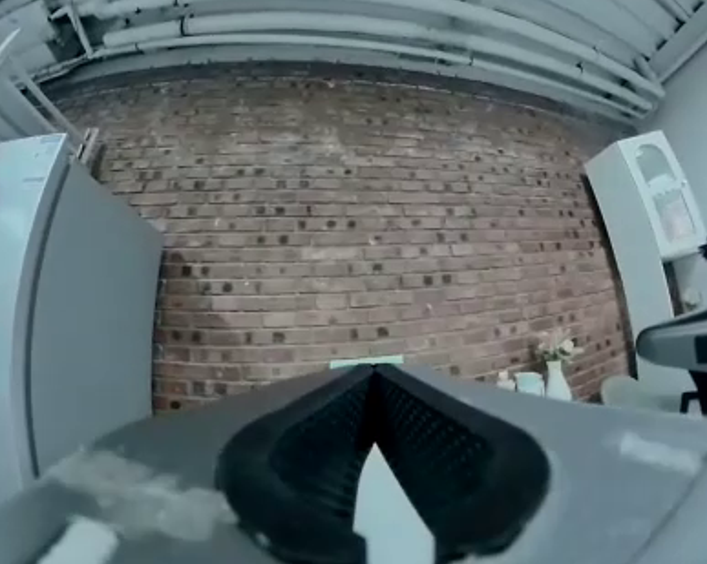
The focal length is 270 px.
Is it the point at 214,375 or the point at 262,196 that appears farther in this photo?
the point at 262,196

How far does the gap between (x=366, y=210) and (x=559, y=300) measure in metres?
0.951

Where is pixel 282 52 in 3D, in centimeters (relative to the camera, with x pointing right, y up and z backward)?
(-39.4, 118.2, -110.8)

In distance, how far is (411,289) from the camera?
39.76 inches

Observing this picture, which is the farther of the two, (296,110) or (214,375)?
(296,110)

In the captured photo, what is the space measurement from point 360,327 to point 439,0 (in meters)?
1.437

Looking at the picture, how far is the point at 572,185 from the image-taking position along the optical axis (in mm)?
1213

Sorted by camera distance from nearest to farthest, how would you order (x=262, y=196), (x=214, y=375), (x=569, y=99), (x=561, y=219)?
(x=214, y=375), (x=262, y=196), (x=561, y=219), (x=569, y=99)

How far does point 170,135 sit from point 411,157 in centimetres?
109.4

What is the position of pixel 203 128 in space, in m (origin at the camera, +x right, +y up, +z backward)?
(-0.677, 0.650, -1.015)

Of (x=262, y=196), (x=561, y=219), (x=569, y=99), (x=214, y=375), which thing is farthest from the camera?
(x=569, y=99)

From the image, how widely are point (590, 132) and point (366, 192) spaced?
1745 millimetres

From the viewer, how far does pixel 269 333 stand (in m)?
0.927

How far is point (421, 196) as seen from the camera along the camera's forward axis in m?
1.080

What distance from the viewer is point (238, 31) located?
35.26 inches

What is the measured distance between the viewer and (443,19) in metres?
0.957

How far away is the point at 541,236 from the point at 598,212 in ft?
1.747

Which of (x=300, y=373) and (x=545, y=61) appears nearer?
(x=300, y=373)

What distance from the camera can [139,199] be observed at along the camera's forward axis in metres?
0.933

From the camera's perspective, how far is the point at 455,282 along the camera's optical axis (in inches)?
40.68

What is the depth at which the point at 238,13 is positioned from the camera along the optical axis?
2.754ft

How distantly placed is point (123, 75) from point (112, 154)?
59.0cm

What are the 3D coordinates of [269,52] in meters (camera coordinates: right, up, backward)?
(-0.465, 1.183, -1.104)
